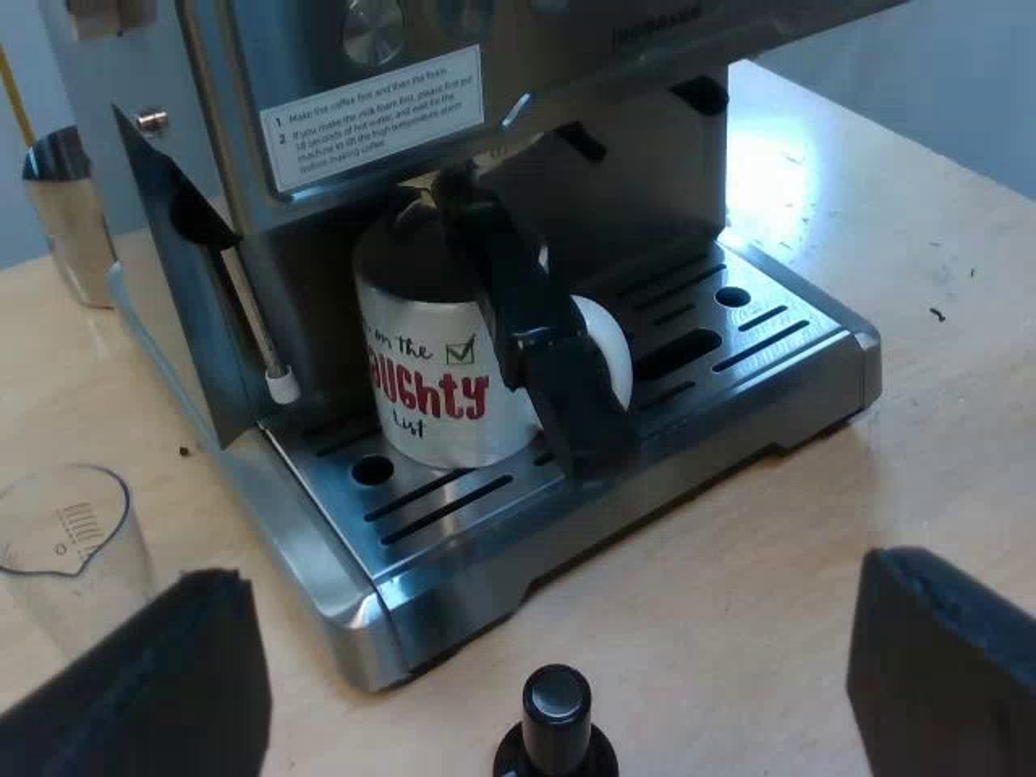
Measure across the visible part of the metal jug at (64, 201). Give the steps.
Physical size ~ 10.6 cm
Opposite edges: (46, 137), (94, 308)
Size in the image = sqrt((94 - 46)**2 + (308 - 137)**2) = 178 px
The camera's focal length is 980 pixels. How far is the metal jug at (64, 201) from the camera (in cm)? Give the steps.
Distance = focal length * physical size / size in the image = 980 * 10.6 / 178 = 58.4 cm
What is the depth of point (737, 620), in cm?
44.9
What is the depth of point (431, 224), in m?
0.40
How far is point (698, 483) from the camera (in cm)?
47.5
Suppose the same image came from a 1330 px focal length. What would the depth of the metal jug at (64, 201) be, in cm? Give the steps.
Distance = focal length * physical size / size in the image = 1330 * 10.6 / 178 = 79.2 cm
